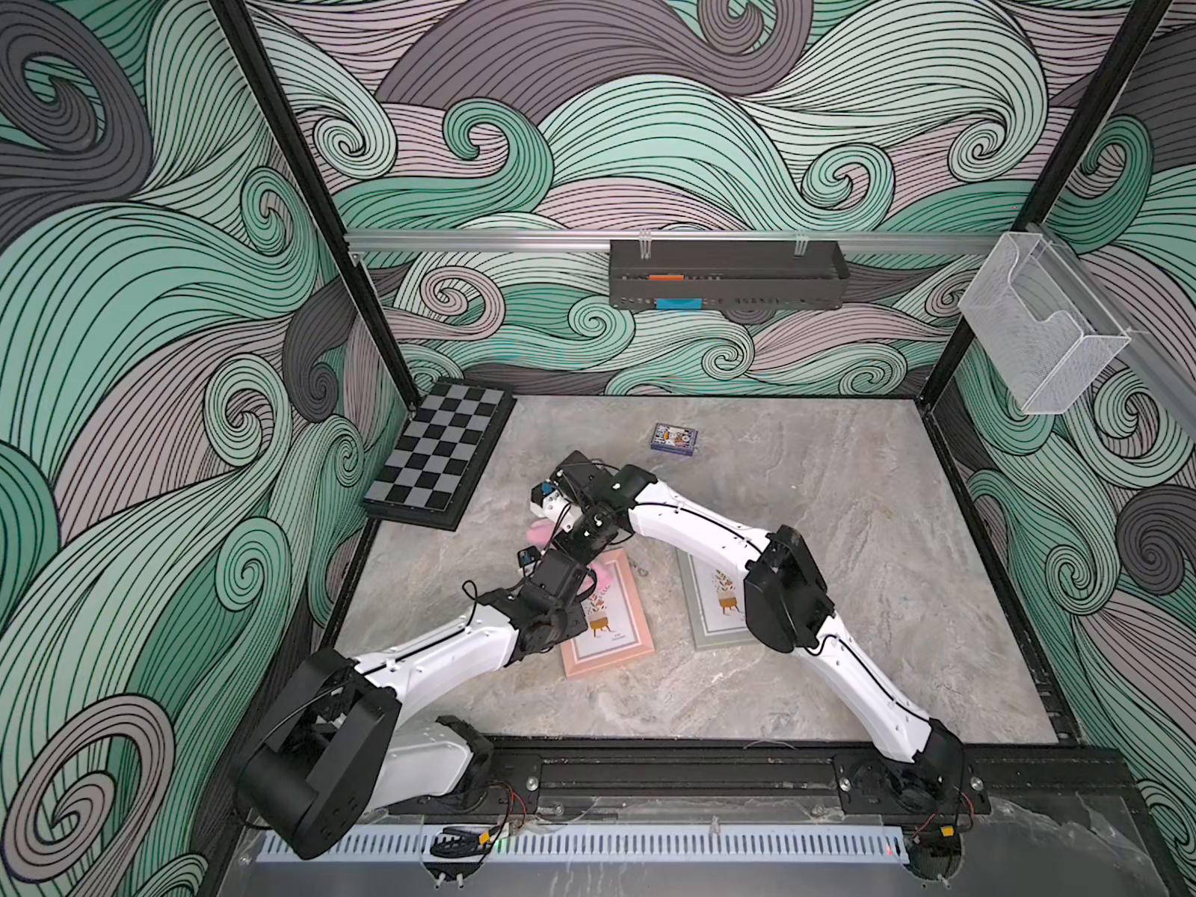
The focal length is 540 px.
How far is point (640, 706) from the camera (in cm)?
82.0
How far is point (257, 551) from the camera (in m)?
0.788
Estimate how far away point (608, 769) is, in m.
0.774
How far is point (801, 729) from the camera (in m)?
0.801
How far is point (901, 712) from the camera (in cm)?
64.4
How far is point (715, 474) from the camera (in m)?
1.104
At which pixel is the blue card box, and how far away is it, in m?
(667, 439), 1.140 m
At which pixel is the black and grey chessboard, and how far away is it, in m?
(429, 478), 1.046 m
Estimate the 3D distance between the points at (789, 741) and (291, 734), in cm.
65.4
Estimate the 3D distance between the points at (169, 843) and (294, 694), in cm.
43.3
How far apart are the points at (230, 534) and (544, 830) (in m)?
0.575
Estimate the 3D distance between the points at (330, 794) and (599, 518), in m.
0.391
